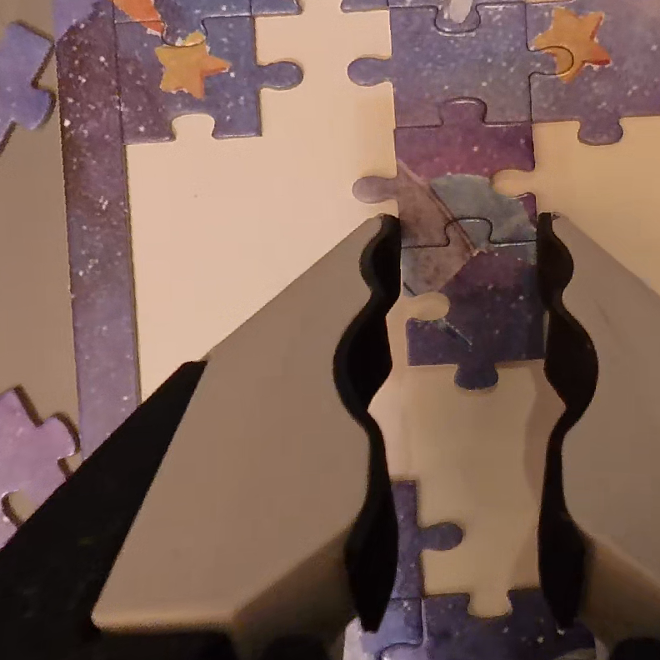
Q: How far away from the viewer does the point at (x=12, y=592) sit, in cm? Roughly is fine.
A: 8 centimeters
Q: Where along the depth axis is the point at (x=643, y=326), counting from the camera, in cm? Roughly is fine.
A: 9 centimeters
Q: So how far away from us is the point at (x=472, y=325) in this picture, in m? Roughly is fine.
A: 0.15 meters
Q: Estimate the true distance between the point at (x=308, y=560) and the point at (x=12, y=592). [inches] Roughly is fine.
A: 1 inch
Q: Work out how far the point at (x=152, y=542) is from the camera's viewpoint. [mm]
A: 77 millimeters
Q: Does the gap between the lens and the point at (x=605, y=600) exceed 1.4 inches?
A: yes
